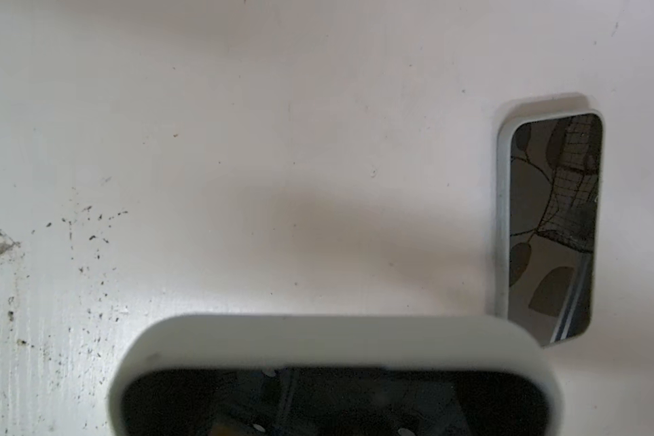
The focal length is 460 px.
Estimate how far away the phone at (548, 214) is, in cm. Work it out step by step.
True size ≈ 14.7 cm
Endpoints: (547, 344), (550, 113)
Apparent size = √((550 − 547)² + (344 − 113)²) = 231 px
Distance = focal length × true size ÷ apparent size = 460 × 14.7 ÷ 231 = 29.3 cm
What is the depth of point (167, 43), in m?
0.214
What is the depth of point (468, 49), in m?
0.261
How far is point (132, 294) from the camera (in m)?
0.233
